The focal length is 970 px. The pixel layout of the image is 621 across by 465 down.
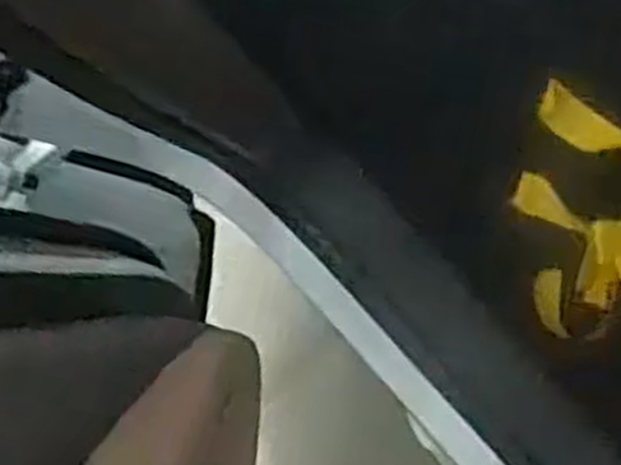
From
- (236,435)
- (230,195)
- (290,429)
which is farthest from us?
(290,429)

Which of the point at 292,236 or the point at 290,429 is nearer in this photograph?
the point at 292,236

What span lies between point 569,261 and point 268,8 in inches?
15.54

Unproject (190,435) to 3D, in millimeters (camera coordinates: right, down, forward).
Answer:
(-83, 143, 706)

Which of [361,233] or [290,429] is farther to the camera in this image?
[290,429]

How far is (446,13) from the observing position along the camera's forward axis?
0.933 m

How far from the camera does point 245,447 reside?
2.847 feet

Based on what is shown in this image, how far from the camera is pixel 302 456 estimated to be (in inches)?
54.05

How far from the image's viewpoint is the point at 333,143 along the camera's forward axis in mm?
929

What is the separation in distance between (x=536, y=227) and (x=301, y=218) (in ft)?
0.742

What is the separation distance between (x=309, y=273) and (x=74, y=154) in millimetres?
248

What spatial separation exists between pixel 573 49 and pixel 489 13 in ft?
0.292

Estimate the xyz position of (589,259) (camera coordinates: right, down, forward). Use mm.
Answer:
(253, 24, 860)

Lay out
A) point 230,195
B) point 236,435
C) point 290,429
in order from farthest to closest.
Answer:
1. point 290,429
2. point 230,195
3. point 236,435

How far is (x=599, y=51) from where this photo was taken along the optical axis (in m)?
0.915

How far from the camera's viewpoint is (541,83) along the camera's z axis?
924 millimetres

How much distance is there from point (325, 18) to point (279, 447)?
657mm

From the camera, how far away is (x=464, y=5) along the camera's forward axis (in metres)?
0.932

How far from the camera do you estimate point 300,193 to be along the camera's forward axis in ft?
3.104

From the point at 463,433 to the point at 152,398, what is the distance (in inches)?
14.37

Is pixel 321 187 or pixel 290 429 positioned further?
pixel 290 429

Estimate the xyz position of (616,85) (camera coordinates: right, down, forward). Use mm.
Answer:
(293, -141, 906)

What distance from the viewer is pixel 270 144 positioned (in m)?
0.937
